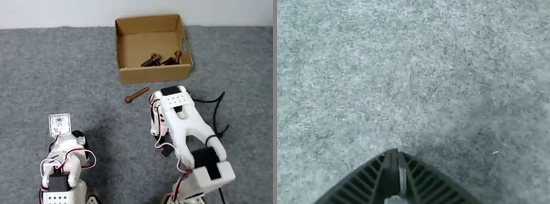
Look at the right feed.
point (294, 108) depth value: 18 cm
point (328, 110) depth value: 18 cm
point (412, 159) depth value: 12 cm
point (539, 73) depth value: 20 cm
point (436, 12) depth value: 21 cm
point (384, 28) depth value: 21 cm
